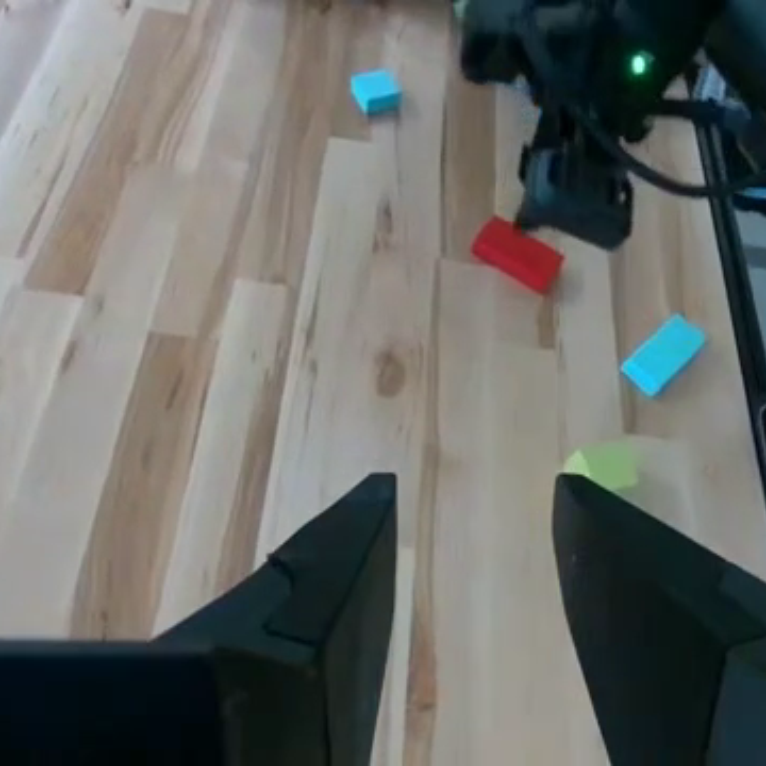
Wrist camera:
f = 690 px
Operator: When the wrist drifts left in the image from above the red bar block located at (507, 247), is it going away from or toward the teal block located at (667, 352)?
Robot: away from
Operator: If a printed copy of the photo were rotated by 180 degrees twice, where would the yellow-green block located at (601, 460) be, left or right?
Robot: right
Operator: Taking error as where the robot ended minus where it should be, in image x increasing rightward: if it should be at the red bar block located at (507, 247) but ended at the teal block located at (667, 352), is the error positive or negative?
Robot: positive
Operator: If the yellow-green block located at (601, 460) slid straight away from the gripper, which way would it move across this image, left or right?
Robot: right
